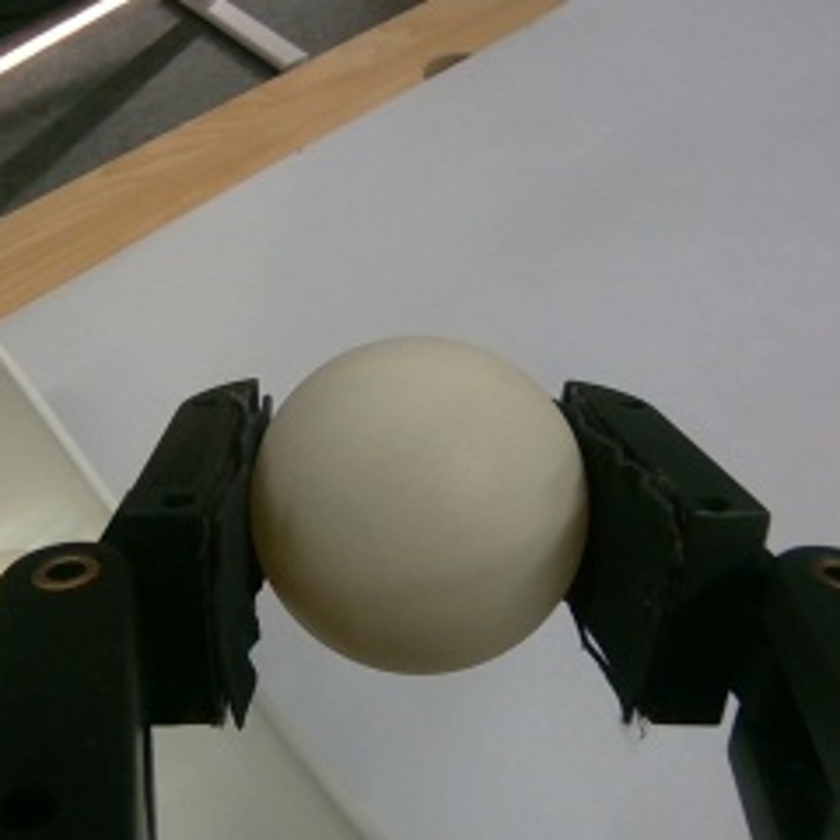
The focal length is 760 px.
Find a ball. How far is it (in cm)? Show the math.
Position in the image: (418, 477)
Edges: (300, 385), (537, 623)
Apparent span = √((537 − 300)² + (623 − 385)²) = 336 px
Physical span ≈ 3.9 cm
Distance from the camera = focal length × physical span / apparent span = 760 × 3.9 / 336 = 8.8 cm
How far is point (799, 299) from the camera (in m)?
0.356
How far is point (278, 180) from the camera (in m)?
0.420
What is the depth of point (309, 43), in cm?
170.9
